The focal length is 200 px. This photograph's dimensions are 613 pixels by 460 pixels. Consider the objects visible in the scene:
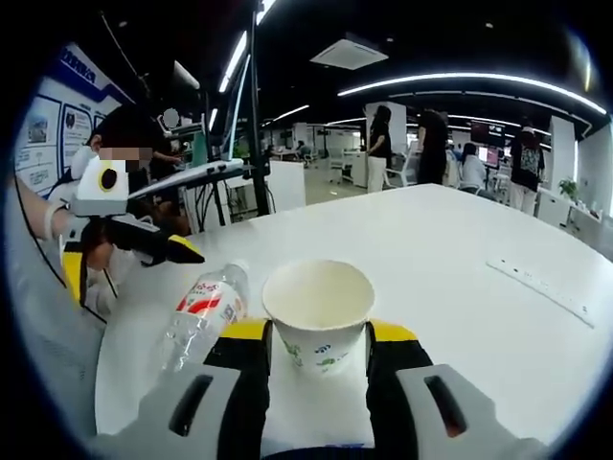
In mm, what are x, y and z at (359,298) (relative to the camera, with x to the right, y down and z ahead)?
(28, 40, 120)

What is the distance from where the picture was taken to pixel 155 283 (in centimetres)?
24.7

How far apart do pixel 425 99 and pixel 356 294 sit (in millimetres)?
5910

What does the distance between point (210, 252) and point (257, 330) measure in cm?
29.9

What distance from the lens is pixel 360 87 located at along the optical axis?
3.60m

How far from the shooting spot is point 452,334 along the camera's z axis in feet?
0.50

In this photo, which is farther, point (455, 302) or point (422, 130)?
point (422, 130)

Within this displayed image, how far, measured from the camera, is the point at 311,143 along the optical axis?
5.21 metres

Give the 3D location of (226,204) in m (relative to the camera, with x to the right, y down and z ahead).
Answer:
(-0.715, -0.240, 1.513)

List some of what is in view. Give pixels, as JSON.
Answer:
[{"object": "paper cup", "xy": [318, 316]}]

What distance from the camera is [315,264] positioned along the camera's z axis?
0.495 feet

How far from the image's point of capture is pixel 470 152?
2.04 m

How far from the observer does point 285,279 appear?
14.2cm

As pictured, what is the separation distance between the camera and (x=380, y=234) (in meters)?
0.38

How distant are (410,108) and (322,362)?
239.69 inches

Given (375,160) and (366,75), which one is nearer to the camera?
(375,160)

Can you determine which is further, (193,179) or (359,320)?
(193,179)

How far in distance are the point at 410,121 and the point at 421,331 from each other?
19.888ft
